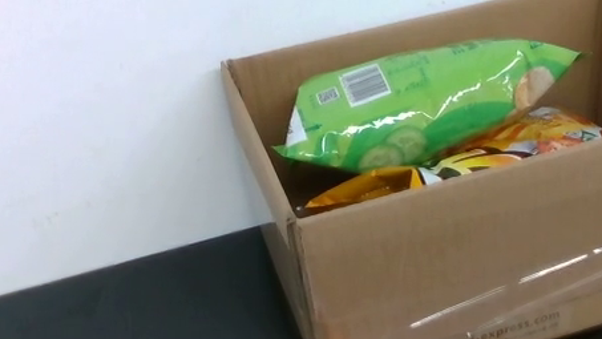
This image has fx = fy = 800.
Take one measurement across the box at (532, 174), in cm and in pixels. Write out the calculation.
Actual size ≈ 25.7 cm
Edges: (485, 4), (576, 331)
Apparent size = sqrt((576 - 485)^2 + (331 - 4)^2) = 339 px
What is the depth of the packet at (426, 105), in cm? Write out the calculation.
Actual size ≈ 18.1 cm
Edges: (288, 130), (553, 83)
Apparent size = sqrt((553 - 288)^2 + (130 - 83)^2) = 269 px
Distance from the camera = focal length * actual size / apparent size = 800 * 18.1 / 269 = 53.8 cm
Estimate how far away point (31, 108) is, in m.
0.564
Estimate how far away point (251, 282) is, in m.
0.625
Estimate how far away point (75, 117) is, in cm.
57.8
